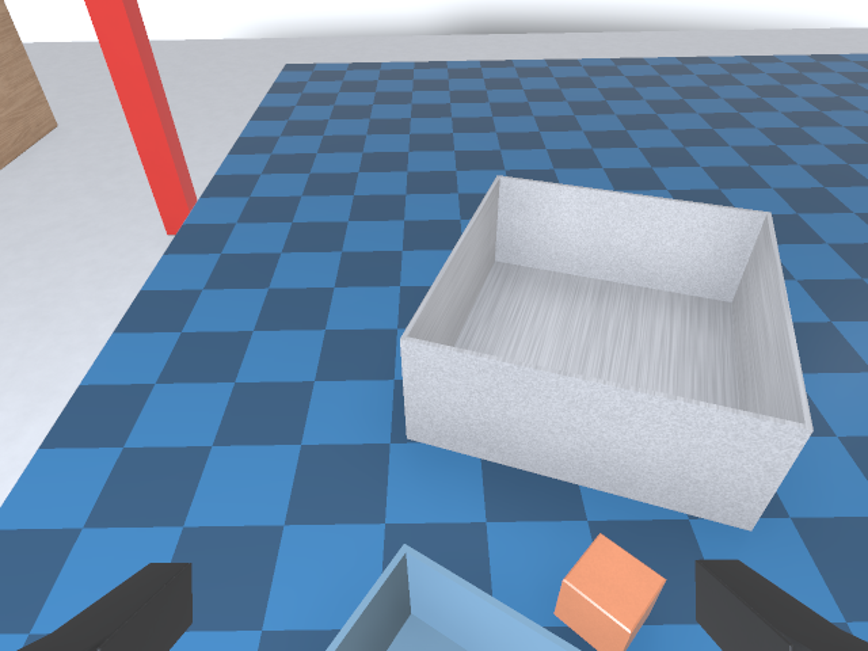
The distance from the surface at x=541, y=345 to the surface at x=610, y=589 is 15 cm.
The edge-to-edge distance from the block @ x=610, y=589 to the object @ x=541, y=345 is 4 cm.
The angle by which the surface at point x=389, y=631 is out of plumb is 1 degree.
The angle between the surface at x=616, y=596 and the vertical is 90 degrees.
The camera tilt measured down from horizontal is 40 degrees.
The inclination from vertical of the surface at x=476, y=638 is 0 degrees.
